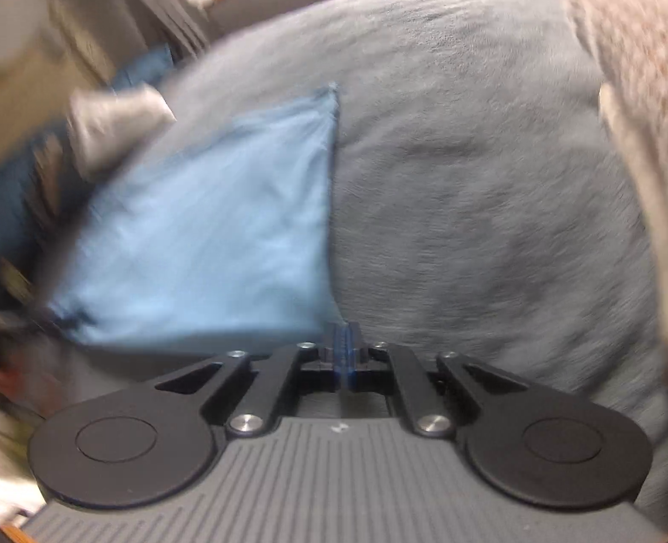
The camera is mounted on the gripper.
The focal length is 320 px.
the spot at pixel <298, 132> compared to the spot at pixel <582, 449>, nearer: spot at pixel <582, 449>
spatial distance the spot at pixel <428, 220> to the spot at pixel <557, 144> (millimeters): 118
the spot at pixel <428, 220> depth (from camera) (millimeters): 185
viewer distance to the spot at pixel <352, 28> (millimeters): 417
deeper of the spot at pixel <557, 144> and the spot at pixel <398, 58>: spot at pixel <398, 58>
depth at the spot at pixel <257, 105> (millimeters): 372
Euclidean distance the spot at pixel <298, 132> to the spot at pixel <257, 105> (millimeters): 139
